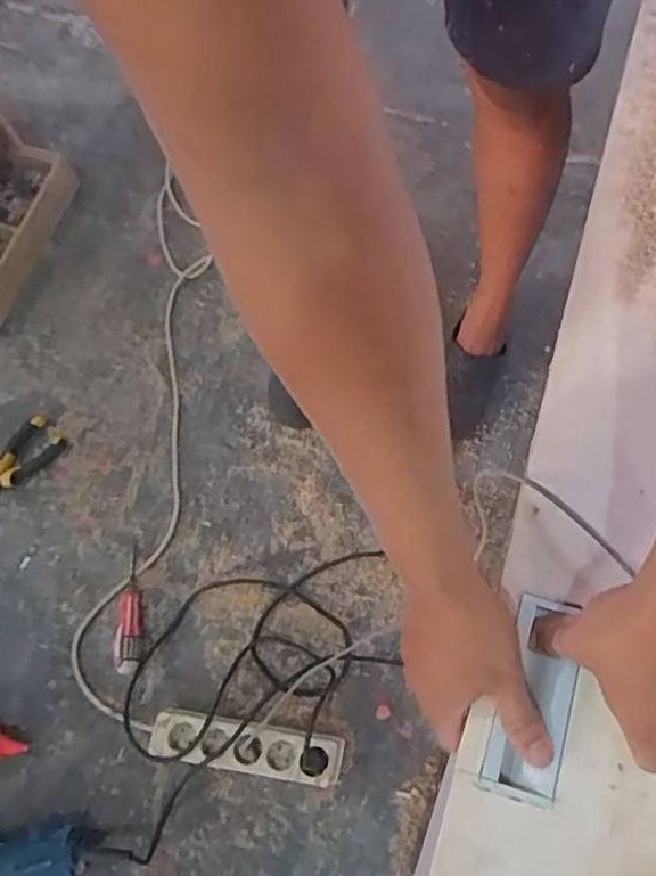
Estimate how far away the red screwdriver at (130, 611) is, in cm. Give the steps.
Edge pixels: (135, 548), (122, 675)
Actual size across the line of sight ≈ 18.8 cm
Apparent size = √((135 − 122)² + (675 − 548)²) = 128 px
Focal length ≈ 680 px
Depth = focal length × actual size / apparent size = 680 × 18.8 / 128 = 99.9 cm
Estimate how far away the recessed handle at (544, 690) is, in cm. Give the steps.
Edge pixels: (560, 603), (513, 797)
Actual size across the line of sight ≈ 13.6 cm
Apparent size = √((560 − 513)² + (797 − 603)²) = 200 px
Depth = focal length × actual size / apparent size = 680 × 13.6 / 200 = 46.2 cm
